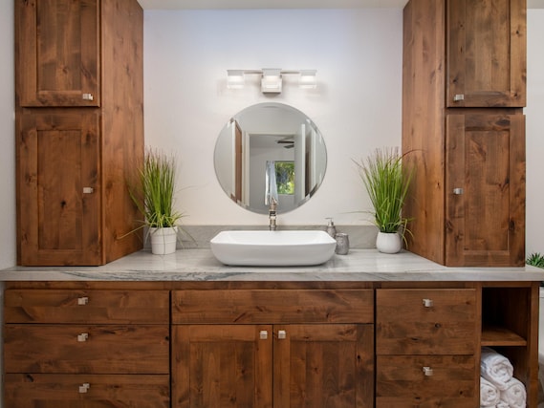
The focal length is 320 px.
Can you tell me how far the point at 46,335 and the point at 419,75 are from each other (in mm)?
2317

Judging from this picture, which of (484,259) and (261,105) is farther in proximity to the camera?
(261,105)

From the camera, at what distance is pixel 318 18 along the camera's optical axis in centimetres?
208

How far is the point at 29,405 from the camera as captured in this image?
150cm

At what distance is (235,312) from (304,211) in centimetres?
87

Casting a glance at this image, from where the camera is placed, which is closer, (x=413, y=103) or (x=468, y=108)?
(x=468, y=108)

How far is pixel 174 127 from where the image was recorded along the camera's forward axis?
82.5 inches

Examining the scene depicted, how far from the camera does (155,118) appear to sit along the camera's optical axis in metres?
2.09

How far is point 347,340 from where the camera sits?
1473 mm

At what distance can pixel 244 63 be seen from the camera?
2084 mm

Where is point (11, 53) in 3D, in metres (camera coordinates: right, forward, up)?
(-1.26, 1.57, 0.72)

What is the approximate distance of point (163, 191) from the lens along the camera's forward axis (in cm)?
188

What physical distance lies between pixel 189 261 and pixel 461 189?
1414 millimetres

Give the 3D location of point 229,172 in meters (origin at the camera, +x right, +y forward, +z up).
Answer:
(-0.27, 2.11, 0.21)

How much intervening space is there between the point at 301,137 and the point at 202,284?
3.71 ft

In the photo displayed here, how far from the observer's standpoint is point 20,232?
5.17 feet

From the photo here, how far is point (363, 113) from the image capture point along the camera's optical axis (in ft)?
6.85

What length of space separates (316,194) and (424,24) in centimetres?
113

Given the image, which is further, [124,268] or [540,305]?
[540,305]

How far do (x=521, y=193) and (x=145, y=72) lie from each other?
7.32ft

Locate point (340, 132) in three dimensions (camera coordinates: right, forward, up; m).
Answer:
(0.45, 2.10, 0.47)
